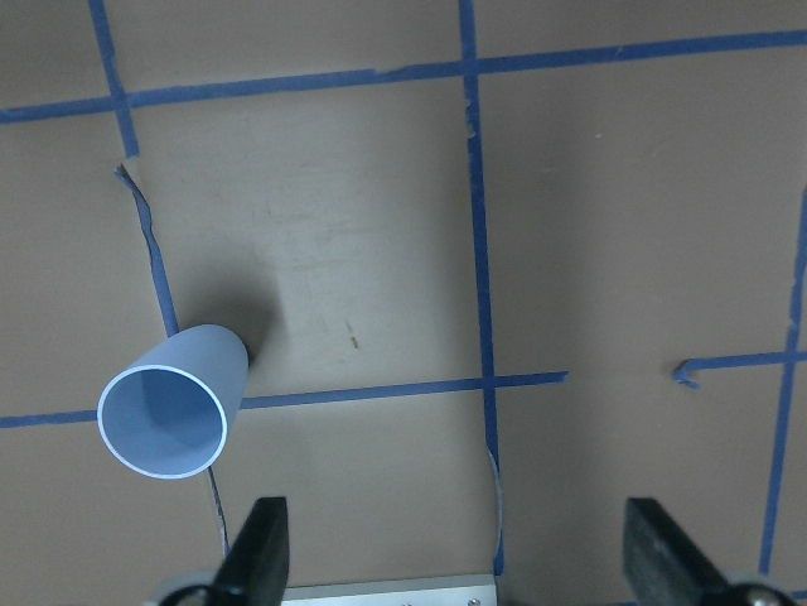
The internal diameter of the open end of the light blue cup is 0.07m.
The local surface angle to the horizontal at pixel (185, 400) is 76 degrees.
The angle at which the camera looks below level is 71 degrees.
